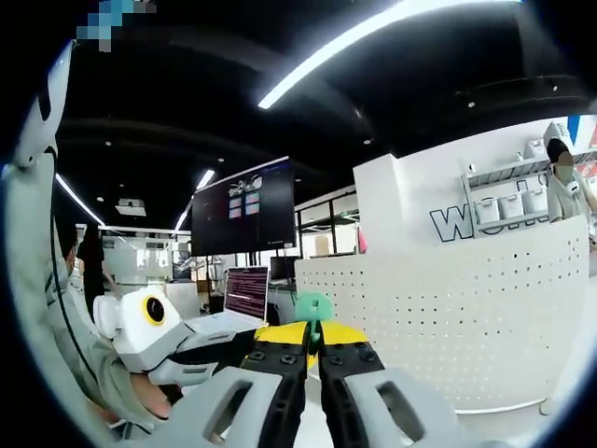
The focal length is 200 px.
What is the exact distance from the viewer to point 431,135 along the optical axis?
7.708 ft

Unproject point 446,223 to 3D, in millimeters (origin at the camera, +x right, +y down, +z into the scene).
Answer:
(1861, -85, 2212)

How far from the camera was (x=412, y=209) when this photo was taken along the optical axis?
8.522 ft

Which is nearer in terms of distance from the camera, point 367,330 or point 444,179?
point 367,330

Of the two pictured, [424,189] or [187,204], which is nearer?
[424,189]

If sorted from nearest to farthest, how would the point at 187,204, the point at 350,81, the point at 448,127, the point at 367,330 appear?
the point at 367,330
the point at 350,81
the point at 448,127
the point at 187,204

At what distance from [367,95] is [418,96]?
26.19 inches

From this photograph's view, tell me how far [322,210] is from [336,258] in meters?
4.186

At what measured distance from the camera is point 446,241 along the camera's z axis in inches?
86.56

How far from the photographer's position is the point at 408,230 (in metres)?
2.544

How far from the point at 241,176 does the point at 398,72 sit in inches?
83.17

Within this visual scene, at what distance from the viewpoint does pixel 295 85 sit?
4.515 ft

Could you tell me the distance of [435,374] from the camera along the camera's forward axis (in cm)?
24.3

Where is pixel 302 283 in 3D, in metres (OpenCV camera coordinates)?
(-0.016, 0.146, 0.527)

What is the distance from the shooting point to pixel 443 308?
0.263 m

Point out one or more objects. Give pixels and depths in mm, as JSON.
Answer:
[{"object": "wall screen", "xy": [244, 206], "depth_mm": 775}, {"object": "laptop", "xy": [245, 292], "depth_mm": 824}, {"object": "white perforated panel", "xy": [466, 317], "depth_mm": 228}]

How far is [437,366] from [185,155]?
3268 millimetres

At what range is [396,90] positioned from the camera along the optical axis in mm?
1759
